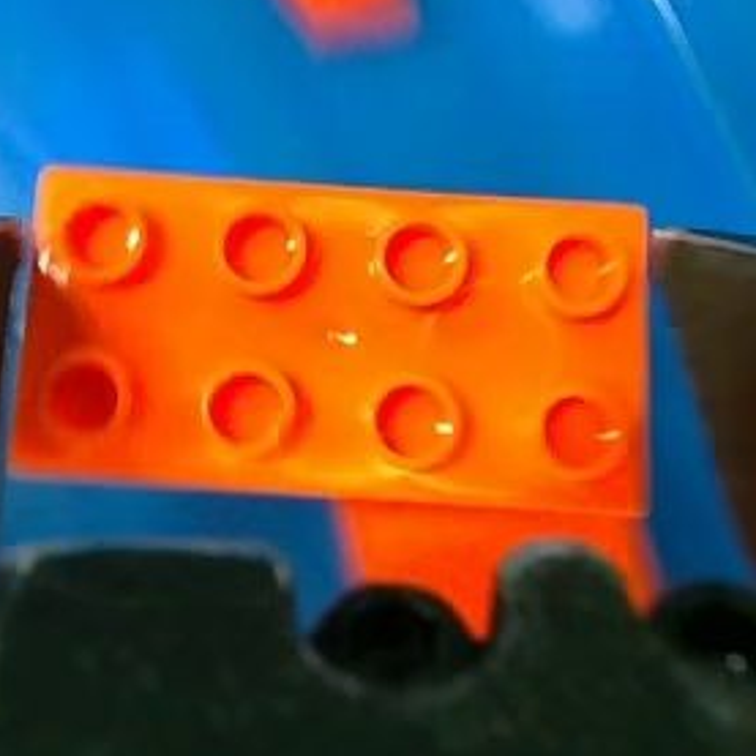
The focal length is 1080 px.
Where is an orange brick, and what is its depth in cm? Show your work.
Pixel: (274, 337)
Edges: (28, 321), (644, 362)
Size in pixels = √((644 − 28)² + (362 − 321)²) = 617 px
Physical size ≈ 5.6 cm
Depth = focal length × physical size ÷ size in pixels = 1080 × 5.6 ÷ 617 = 9.8 cm
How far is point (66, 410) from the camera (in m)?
0.097
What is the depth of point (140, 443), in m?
0.096
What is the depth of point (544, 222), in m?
0.097
